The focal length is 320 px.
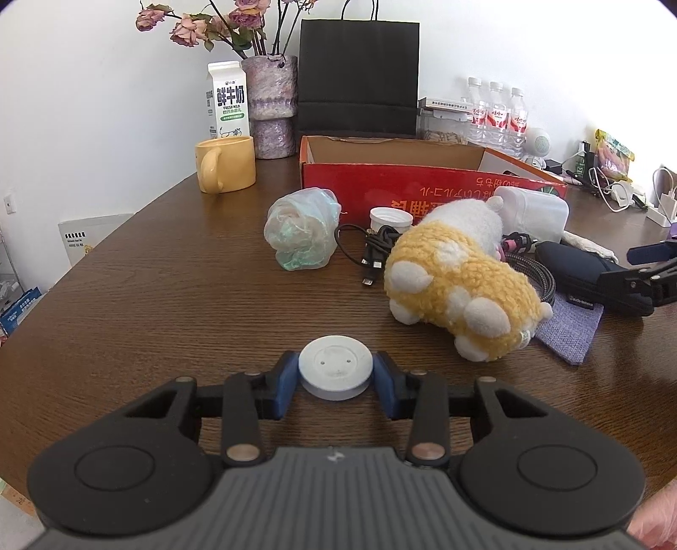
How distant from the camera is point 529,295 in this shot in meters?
0.150

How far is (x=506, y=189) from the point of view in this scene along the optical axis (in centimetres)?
27.1

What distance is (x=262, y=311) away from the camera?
0.708 feet

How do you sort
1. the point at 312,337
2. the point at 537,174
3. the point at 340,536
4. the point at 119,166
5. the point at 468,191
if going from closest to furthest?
the point at 340,536 → the point at 312,337 → the point at 468,191 → the point at 537,174 → the point at 119,166

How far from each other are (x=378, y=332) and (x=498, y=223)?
13.0cm

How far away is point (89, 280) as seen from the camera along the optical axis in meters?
0.244

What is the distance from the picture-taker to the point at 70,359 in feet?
0.526

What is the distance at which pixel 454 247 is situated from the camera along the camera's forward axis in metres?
0.174

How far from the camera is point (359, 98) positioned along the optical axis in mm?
587

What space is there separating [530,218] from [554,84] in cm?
72.3

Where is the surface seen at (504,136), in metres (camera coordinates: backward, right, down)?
(-0.660, 0.428, -0.371)

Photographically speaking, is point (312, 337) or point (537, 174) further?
point (537, 174)

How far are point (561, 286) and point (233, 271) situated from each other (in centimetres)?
28.1

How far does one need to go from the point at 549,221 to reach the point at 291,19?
0.710m

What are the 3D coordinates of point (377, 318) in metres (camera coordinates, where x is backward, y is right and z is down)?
(-0.211, 0.027, 0.024)

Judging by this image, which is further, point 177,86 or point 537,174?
point 177,86

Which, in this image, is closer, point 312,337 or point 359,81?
point 312,337

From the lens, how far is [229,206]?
15.68 inches

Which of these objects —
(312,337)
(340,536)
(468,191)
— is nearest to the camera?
(340,536)

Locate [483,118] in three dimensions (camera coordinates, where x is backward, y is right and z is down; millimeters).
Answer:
(-640, 361, -404)

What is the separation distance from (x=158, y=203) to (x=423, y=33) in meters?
0.704

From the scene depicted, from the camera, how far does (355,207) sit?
0.311 metres

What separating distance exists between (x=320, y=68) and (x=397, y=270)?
0.585m
